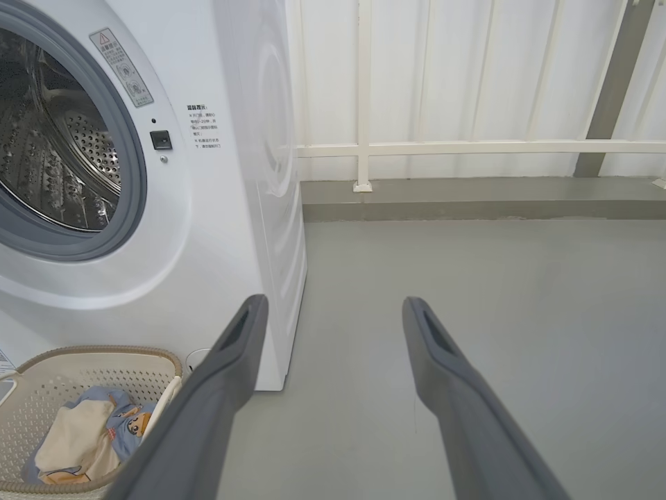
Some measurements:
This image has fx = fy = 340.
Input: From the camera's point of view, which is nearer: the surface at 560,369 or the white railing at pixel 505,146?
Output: the surface at 560,369
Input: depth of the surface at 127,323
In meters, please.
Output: 0.524 meters
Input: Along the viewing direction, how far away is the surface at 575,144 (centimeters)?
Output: 114.8 centimeters
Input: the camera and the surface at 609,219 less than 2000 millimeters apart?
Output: yes
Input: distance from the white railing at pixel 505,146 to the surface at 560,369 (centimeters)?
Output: 79.8 centimeters
